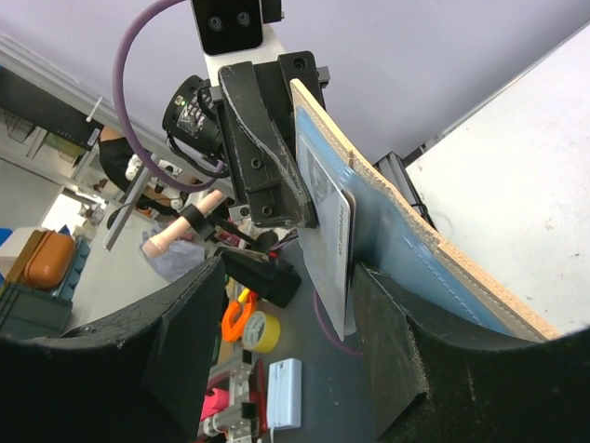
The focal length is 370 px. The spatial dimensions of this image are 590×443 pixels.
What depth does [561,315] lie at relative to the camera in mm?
447

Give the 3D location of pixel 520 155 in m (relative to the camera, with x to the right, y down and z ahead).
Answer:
(0.363, -0.106, 0.584)

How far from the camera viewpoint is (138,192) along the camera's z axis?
2.896 ft

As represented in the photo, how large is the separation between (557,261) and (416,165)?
1.092 feet

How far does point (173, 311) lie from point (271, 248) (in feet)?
2.861

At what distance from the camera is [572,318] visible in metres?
0.438

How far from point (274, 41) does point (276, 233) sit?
76.2 centimetres

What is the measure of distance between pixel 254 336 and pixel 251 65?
703 mm

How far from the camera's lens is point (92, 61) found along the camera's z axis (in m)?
0.613

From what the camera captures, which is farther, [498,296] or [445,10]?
[445,10]

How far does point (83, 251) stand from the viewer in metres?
2.441

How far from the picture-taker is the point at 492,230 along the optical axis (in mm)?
564

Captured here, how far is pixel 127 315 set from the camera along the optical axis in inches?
3.31

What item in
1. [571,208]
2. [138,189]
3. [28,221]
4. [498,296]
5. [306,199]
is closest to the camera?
[498,296]

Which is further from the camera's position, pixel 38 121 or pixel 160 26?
pixel 38 121

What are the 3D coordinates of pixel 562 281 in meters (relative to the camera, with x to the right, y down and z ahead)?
(0.340, 0.076, 0.462)

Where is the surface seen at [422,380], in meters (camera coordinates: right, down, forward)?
(0.024, 0.030, 0.070)

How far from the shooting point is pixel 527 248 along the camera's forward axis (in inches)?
20.19

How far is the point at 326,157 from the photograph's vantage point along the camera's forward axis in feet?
0.447

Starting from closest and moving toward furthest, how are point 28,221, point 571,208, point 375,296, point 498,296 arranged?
point 498,296
point 375,296
point 571,208
point 28,221

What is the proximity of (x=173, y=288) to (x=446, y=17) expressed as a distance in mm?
674

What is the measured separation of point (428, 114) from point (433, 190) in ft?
0.552

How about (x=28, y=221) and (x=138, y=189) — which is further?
(x=28, y=221)
